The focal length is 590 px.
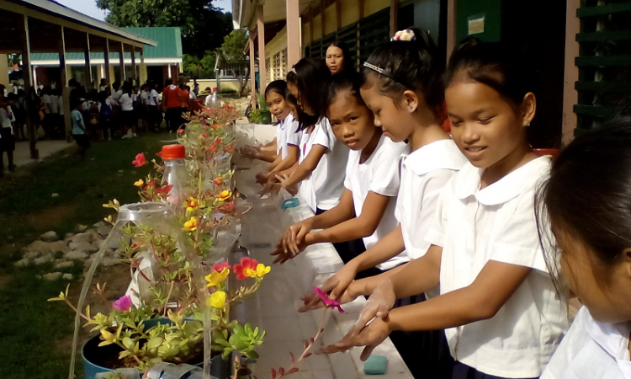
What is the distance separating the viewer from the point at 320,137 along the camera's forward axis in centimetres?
279

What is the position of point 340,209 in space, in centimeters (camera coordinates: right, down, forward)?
(9, 7, 221)

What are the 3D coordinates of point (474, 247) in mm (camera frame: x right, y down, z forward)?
(361, 131, 1337)

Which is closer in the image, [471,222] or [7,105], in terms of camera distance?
[471,222]

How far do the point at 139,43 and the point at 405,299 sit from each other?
21.6 metres

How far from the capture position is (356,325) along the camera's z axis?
1.18 m

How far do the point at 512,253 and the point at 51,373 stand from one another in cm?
274

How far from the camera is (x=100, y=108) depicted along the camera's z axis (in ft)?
45.8

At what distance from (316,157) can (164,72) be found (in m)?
33.5

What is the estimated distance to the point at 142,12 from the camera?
41531 mm

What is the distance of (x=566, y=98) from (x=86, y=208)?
560cm

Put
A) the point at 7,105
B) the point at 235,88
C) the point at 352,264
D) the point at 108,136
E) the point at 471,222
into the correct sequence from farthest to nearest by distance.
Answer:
the point at 235,88 → the point at 108,136 → the point at 7,105 → the point at 352,264 → the point at 471,222

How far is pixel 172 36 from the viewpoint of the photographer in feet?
109

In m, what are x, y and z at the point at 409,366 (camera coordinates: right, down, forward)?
(0.28, 0.53, 1.76)

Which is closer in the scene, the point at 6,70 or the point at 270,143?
the point at 270,143

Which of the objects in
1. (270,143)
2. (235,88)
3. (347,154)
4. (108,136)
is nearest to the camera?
(347,154)

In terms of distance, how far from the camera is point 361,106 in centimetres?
203

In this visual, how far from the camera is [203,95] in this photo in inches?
1069

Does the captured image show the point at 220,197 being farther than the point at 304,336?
Yes

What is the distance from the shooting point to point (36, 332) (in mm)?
3617

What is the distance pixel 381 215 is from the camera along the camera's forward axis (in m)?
1.88

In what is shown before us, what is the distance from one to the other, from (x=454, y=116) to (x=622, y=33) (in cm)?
171

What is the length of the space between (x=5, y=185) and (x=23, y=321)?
532cm
